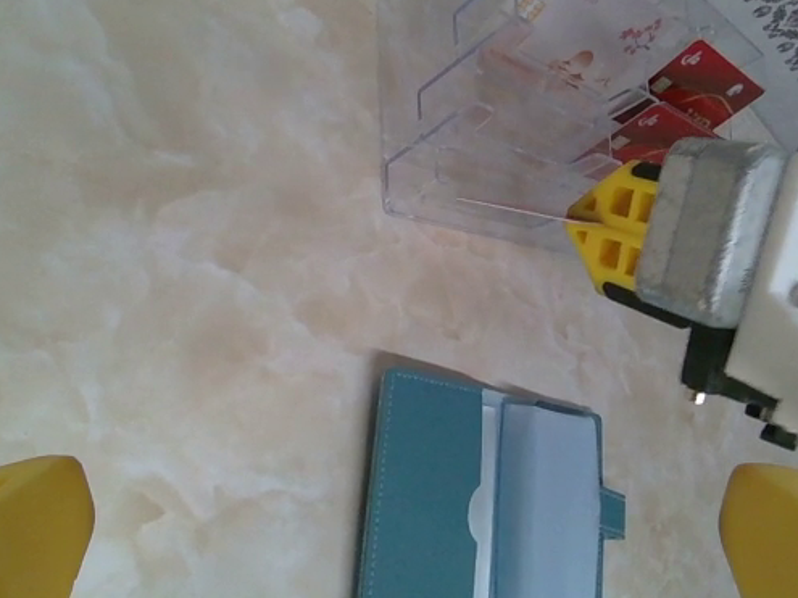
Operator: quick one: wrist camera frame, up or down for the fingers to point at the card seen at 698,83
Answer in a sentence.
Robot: Move up in the image.
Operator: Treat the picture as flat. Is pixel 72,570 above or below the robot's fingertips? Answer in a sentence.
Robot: Pixel 72,570 appears below the robot's fingertips in the picture.
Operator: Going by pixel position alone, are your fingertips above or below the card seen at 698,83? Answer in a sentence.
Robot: In the 2D image, the fingertips are below the card seen at 698,83.
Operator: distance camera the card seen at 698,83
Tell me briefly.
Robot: Somewhere near 29.2 centimeters.
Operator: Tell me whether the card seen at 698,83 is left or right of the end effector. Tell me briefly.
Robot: Confirmed: right.
